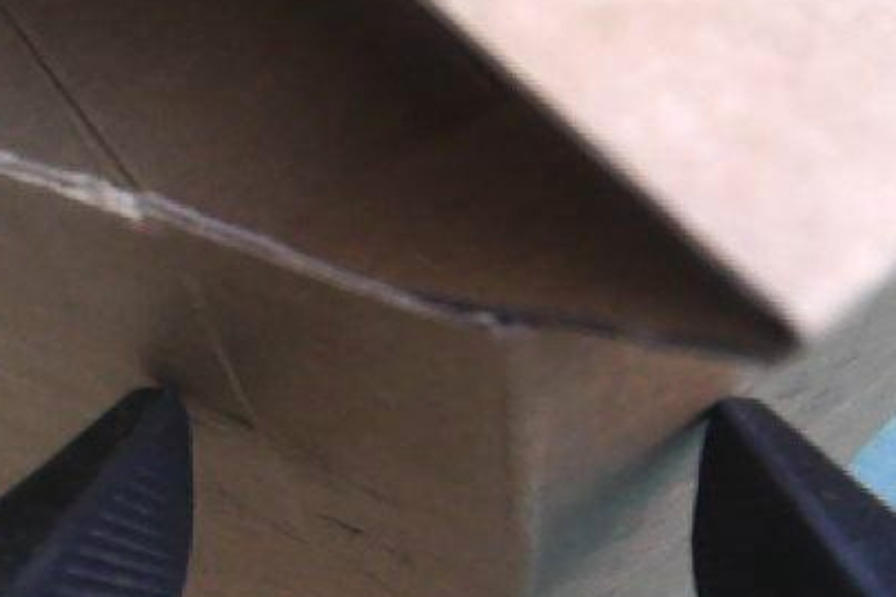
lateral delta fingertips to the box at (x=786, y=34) 30mm to the right, approximately.
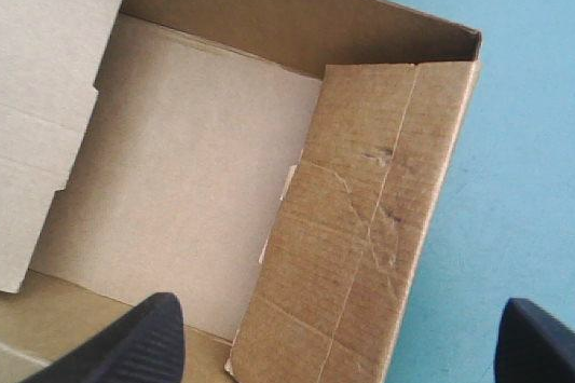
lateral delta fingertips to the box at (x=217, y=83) 76mm to the left, approximately.
